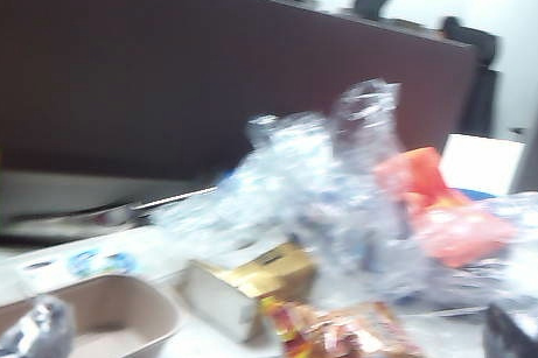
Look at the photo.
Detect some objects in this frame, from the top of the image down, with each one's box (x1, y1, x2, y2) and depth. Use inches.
black office chair: [443, 22, 498, 138]; 124.3 in
red snack bag: [376, 147, 515, 268]; 25.2 in
gold cardboard box: [184, 243, 316, 342]; 22.3 in

